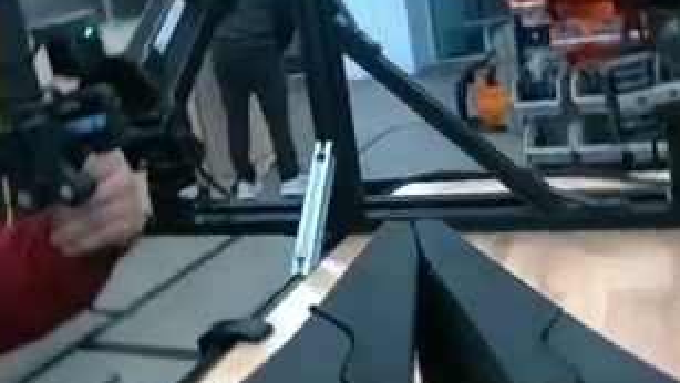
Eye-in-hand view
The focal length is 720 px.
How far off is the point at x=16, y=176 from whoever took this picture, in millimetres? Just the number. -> 663
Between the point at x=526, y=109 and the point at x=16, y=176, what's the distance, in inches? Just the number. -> 67.3
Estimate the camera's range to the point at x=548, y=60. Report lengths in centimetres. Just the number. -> 204.1
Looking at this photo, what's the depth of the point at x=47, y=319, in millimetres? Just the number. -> 746
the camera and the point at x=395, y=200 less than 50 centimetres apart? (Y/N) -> N
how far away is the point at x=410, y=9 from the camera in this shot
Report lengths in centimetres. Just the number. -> 463.9
